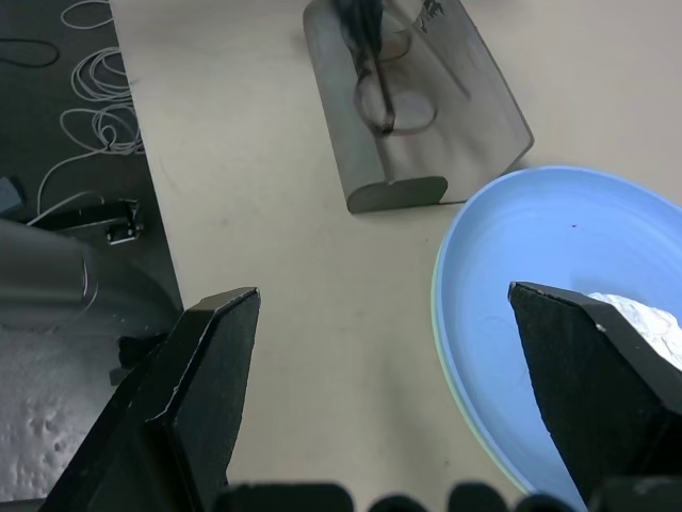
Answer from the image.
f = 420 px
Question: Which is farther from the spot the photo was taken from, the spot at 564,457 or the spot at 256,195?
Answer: The spot at 256,195

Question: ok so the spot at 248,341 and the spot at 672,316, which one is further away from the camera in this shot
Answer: The spot at 672,316

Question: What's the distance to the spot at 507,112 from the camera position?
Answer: 25.7 centimeters

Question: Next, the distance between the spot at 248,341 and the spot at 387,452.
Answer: 12.1 centimeters

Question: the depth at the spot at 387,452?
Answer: 18.7 centimeters

